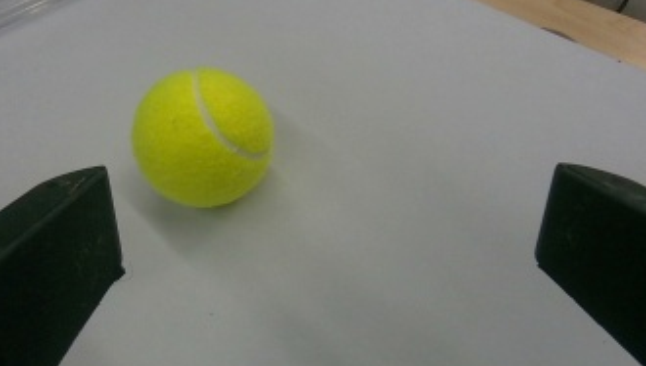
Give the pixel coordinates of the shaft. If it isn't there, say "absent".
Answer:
absent
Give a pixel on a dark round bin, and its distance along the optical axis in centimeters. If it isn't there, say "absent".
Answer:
absent
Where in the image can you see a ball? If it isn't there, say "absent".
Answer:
(204, 136)
